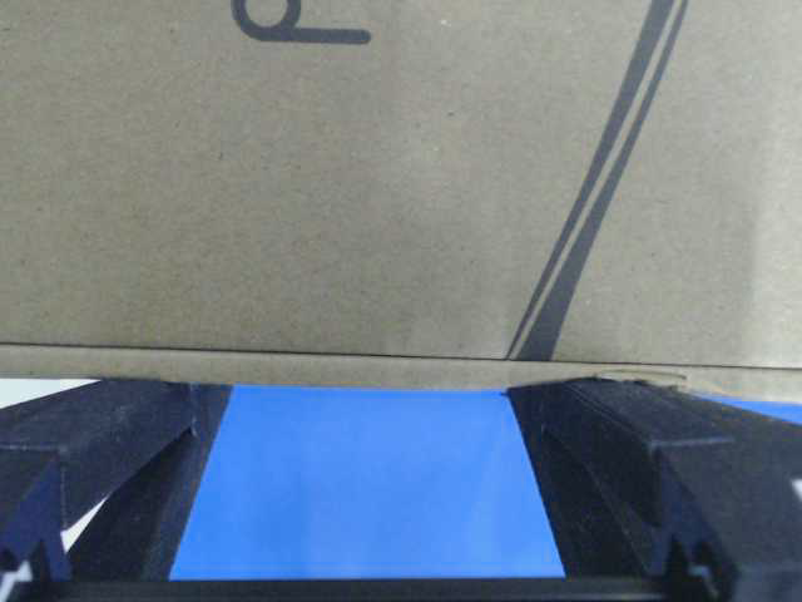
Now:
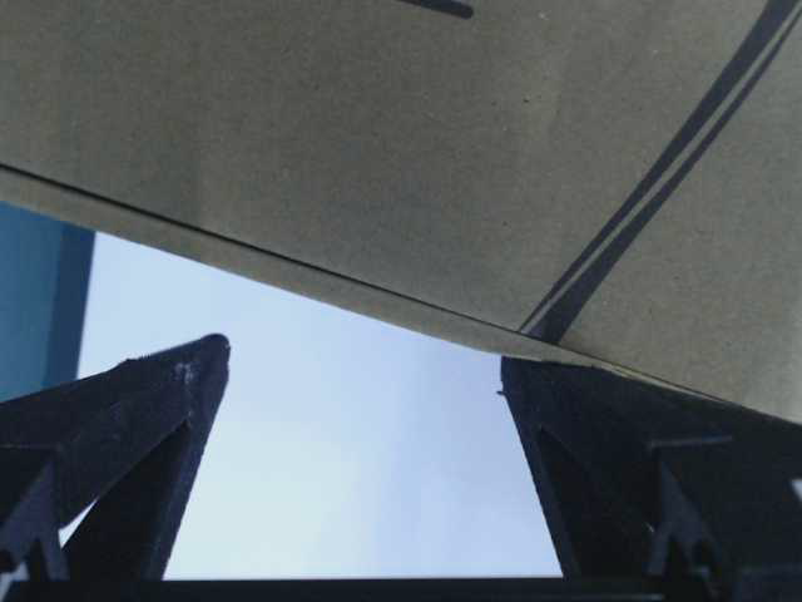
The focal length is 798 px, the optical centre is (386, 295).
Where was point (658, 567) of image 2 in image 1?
on the gripper
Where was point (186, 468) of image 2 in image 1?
on the gripper
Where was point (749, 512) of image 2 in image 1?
on the gripper
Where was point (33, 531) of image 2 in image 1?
on the gripper
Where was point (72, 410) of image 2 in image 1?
on the gripper
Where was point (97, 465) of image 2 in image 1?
on the gripper
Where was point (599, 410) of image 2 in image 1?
on the gripper
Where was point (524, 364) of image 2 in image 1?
on the gripper
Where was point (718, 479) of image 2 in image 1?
on the gripper
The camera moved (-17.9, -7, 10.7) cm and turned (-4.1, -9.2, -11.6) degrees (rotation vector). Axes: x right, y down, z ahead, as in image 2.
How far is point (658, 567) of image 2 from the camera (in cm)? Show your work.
In image 1: it moves with the camera, so can't triangulate
Depth ≈ 9.5 cm
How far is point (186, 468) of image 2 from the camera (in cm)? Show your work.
In image 1: it moves with the camera, so can't triangulate
Depth ≈ 14.1 cm
